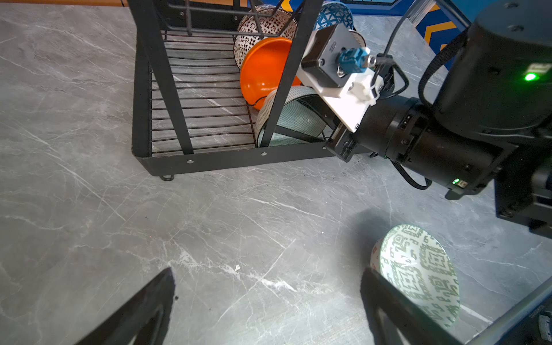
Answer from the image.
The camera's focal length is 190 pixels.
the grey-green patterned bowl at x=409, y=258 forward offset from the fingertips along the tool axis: 5.7 inches
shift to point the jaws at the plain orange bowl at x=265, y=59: left by 0.0 inches / up by 3.8 inches
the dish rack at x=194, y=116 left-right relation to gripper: left
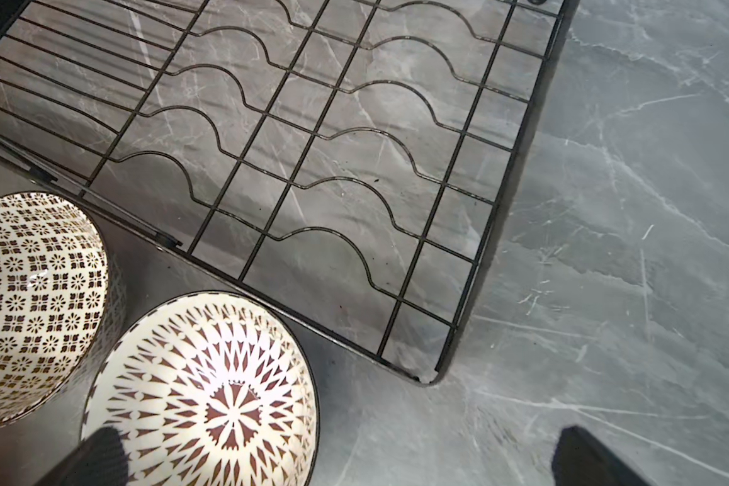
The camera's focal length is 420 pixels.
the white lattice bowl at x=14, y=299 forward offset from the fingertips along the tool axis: 6.2 inches
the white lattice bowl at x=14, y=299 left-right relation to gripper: left
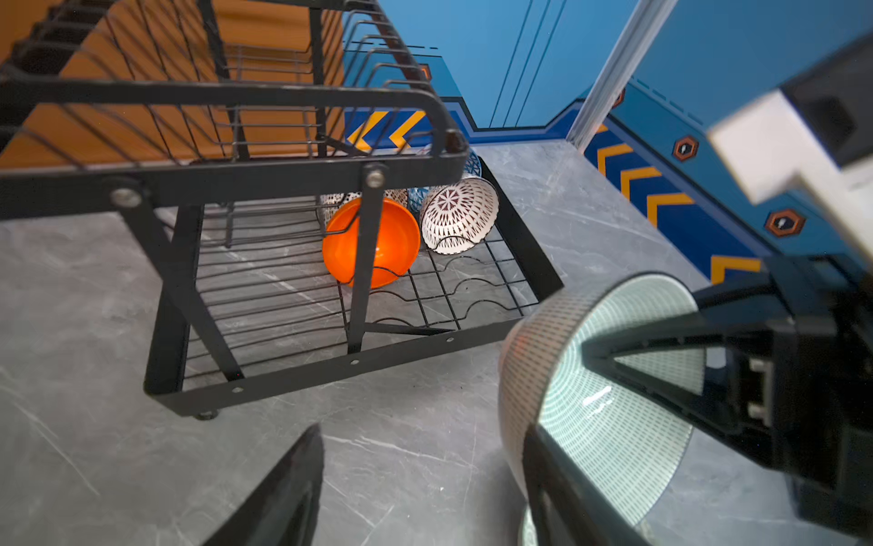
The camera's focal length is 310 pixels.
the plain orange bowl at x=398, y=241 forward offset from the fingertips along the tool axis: 11.4 inches
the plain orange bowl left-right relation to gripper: left
